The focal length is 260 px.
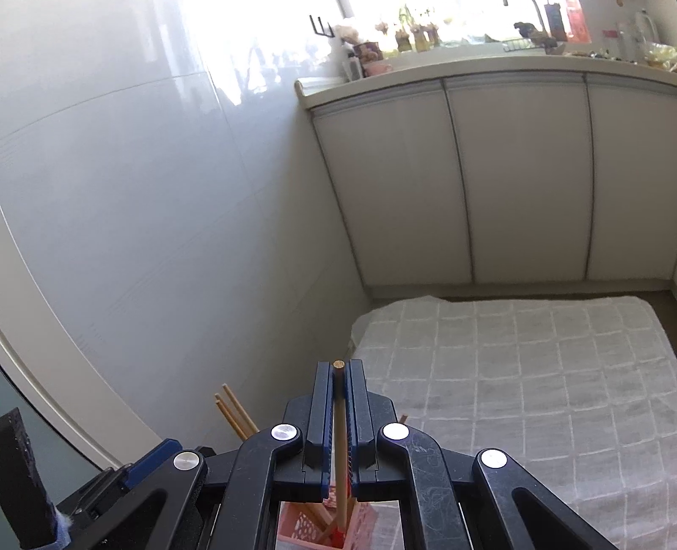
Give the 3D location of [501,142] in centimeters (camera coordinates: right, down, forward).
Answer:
(44.9, -38.1, 64.6)

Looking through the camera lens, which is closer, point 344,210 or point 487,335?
point 487,335

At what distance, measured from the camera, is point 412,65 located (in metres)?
1.00

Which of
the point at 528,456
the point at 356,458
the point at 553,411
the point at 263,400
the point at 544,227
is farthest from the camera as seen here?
the point at 544,227

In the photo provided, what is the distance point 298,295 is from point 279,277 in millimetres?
91

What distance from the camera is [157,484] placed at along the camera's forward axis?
0.05 m

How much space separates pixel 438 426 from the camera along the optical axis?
347mm

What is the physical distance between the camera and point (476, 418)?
33.6 cm

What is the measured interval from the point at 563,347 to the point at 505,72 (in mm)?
675

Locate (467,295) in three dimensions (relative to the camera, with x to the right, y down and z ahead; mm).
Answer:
(457, 47, 958)

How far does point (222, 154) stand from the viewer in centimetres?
49.7

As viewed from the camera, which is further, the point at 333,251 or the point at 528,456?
the point at 333,251

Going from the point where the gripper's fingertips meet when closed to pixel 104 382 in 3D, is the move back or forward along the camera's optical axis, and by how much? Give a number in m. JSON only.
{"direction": "forward", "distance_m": 0.084}

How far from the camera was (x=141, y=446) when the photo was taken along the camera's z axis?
0.755 ft

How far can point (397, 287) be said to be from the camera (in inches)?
41.33

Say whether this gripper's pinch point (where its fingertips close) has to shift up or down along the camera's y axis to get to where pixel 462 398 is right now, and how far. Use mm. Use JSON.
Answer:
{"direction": "down", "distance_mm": 131}

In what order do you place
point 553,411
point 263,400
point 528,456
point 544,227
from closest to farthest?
point 528,456
point 553,411
point 263,400
point 544,227

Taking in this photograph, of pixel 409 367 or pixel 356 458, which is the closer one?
pixel 356 458

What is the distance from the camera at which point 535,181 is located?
2.176 ft

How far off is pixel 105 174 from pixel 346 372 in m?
0.42

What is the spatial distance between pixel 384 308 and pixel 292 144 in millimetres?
483

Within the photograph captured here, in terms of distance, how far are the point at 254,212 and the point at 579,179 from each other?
0.89 metres

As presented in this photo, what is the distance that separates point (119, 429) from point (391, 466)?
298 millimetres

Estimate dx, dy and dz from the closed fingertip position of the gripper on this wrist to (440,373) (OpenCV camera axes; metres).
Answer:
(0.159, 0.106, 0.290)

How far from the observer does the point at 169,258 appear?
408 mm

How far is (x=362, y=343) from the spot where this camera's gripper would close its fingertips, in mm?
403

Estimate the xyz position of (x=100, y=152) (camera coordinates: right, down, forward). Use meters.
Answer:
(-0.327, -0.179, 0.278)
